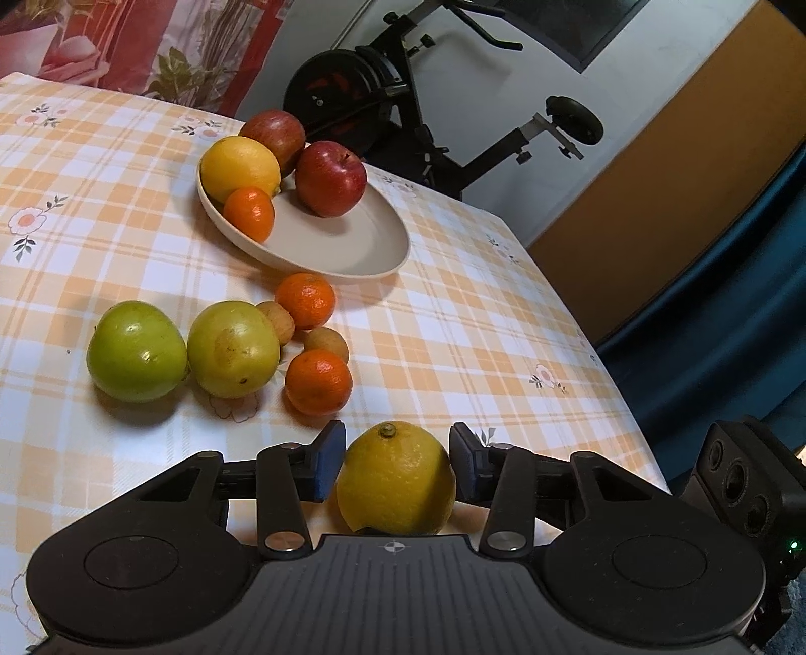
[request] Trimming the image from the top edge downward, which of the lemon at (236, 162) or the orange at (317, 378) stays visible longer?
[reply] the orange
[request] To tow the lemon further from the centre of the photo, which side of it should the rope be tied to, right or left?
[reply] left
